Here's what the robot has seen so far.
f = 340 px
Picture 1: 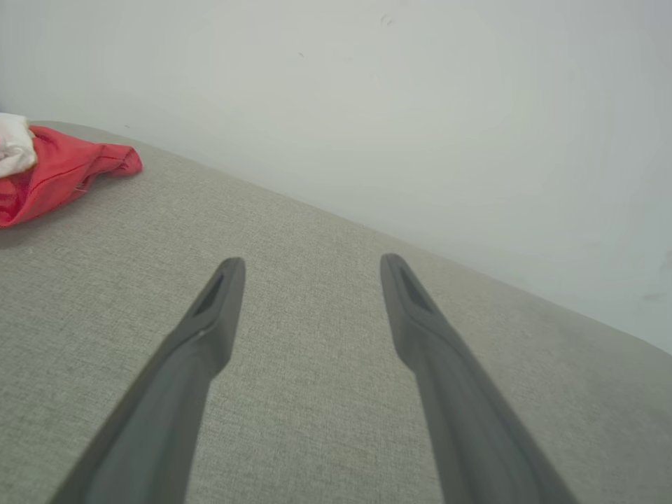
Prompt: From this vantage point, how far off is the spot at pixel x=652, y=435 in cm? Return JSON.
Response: {"value_cm": 34.1}

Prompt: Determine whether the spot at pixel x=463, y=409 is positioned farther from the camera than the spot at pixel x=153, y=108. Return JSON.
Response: {"value": false}

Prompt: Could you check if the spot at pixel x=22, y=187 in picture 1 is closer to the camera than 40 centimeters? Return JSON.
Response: {"value": true}

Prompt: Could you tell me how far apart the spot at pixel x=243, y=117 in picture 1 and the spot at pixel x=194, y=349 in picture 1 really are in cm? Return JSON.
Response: {"value_cm": 59.3}

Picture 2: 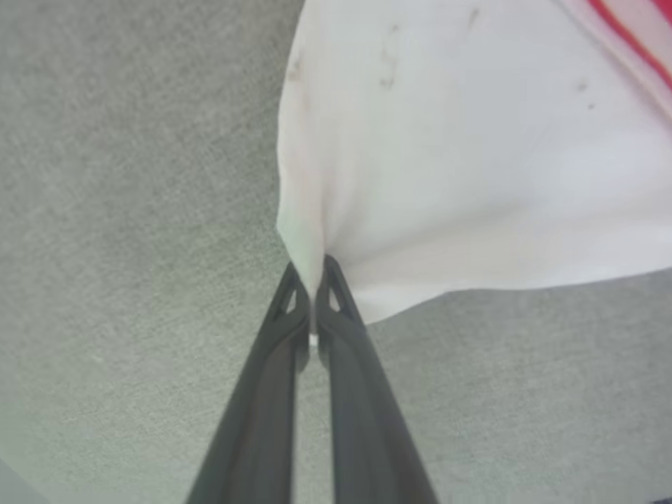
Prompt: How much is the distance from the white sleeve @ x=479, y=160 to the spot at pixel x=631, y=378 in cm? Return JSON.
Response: {"value_cm": 10.4}

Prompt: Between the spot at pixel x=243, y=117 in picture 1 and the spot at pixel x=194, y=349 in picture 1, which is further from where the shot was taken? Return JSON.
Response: {"value": "spot at pixel x=243, y=117 in picture 1"}

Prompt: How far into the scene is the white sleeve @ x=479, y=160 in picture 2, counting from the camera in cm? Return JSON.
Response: {"value_cm": 9.3}

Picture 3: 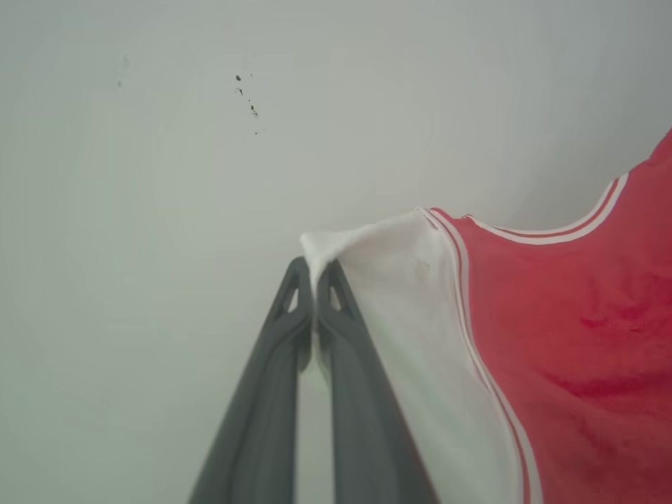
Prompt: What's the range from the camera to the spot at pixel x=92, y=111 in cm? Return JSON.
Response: {"value_cm": 32.3}

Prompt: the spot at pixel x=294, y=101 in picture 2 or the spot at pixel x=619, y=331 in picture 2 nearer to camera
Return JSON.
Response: {"value": "spot at pixel x=294, y=101 in picture 2"}

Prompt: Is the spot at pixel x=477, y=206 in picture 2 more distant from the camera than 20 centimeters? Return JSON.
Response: {"value": false}

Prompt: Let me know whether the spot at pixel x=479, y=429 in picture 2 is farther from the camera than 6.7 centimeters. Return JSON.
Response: {"value": true}

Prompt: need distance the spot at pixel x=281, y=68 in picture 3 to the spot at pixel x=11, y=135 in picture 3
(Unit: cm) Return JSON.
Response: {"value_cm": 27.6}

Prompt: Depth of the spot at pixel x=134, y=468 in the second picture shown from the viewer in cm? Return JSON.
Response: {"value_cm": 18.3}

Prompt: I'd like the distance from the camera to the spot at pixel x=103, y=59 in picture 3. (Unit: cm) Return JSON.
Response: {"value_cm": 31.0}

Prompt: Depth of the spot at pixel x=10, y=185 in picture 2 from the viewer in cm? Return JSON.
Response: {"value_cm": 12.0}

